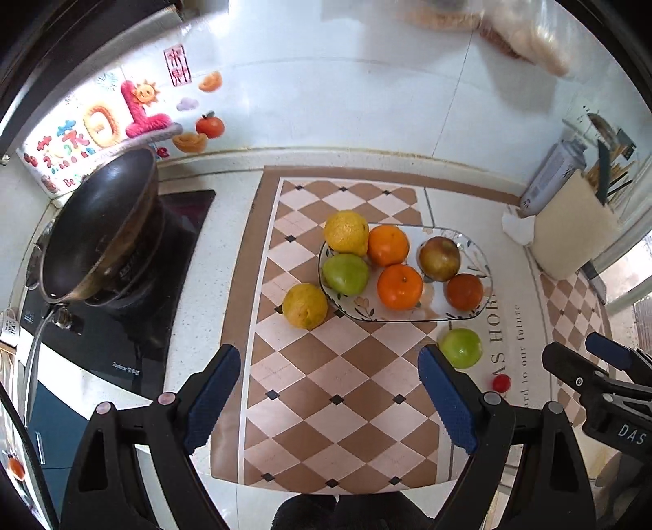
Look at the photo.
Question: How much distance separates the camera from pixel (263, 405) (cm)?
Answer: 29.0 cm

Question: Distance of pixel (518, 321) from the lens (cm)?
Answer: 34.1 cm

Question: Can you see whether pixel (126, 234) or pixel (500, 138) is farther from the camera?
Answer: pixel (500, 138)

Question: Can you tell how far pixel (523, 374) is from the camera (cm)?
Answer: 29.9 cm

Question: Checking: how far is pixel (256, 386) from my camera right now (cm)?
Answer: 30.1 cm

